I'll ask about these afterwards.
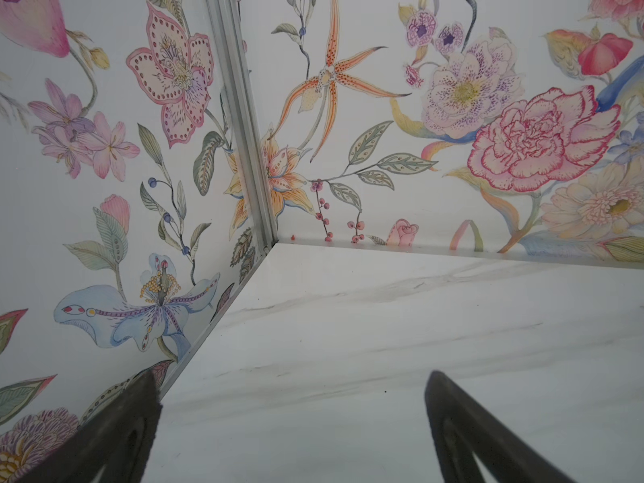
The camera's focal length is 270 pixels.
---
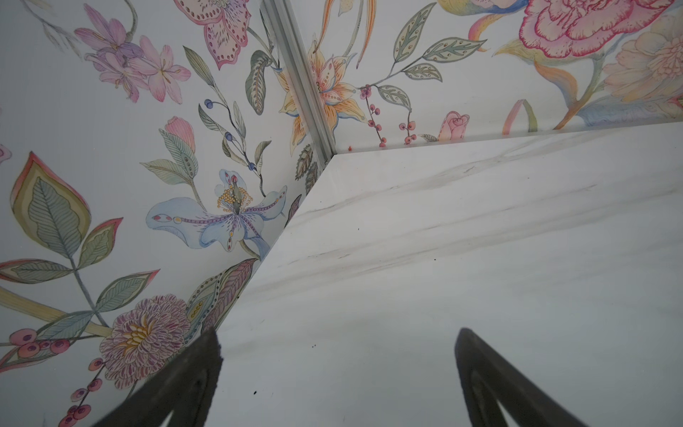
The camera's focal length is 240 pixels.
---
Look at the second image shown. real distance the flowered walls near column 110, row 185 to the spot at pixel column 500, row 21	52.4 cm
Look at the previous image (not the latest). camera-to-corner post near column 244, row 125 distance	46.7 cm
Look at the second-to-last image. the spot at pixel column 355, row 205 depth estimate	50.9 cm
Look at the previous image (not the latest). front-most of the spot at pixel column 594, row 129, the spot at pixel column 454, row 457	the spot at pixel column 454, row 457
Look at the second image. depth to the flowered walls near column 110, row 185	24.4 cm
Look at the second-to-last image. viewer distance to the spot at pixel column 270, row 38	41.8 cm
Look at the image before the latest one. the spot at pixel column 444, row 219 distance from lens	47.9 cm
